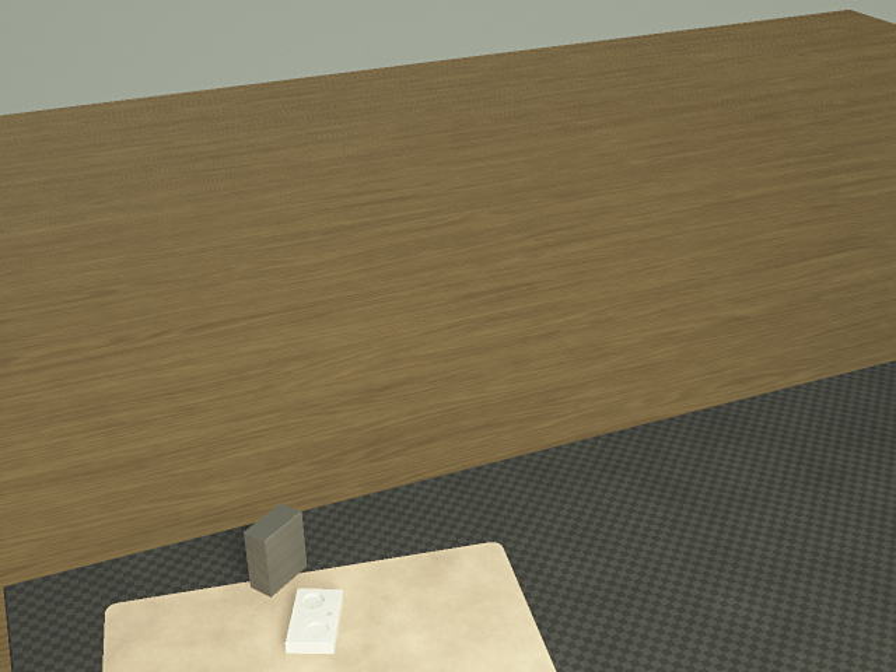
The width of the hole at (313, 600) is 0.022 m.
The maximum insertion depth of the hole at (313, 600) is 0.005 m.
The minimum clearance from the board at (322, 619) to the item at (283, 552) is 0.023 m.
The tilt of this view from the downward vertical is 61 deg.
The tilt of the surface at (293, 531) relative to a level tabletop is 90 deg.
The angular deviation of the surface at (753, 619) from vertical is 90 deg.
